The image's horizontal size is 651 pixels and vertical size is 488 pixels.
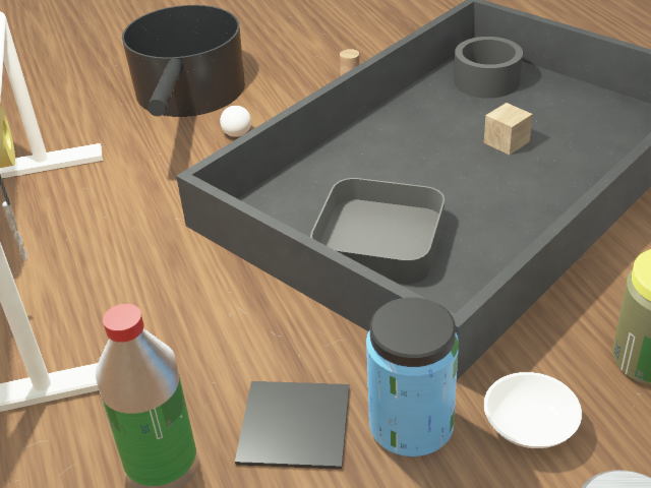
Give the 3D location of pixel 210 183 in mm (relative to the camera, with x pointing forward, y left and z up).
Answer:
(1086, 139, 73)

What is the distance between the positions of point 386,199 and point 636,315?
367mm

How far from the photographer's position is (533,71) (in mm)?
1343

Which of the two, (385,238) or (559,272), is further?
(385,238)

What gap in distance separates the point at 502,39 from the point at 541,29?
2.22 inches

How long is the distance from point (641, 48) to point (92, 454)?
888mm

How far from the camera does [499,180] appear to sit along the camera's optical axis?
113.6 centimetres

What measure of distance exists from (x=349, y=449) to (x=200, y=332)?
22.2cm

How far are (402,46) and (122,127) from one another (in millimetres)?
414

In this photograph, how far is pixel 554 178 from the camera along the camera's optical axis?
44.63 inches

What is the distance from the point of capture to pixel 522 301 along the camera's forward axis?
938mm

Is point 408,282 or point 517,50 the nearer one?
point 408,282

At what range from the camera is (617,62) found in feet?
4.13

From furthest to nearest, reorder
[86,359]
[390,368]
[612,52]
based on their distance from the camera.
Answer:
1. [612,52]
2. [86,359]
3. [390,368]

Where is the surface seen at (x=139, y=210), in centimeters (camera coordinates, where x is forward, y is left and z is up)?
(113.2, 23.3, 4.1)

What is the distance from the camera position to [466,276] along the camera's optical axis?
1.00 m

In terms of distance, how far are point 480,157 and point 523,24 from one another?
277 millimetres

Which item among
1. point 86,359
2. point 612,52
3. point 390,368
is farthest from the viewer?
point 612,52

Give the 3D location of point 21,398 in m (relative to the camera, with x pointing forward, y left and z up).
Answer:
(0.885, 0.297, -0.151)

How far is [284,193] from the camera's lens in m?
1.14

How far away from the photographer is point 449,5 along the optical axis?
1538 millimetres

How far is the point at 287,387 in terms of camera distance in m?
0.89
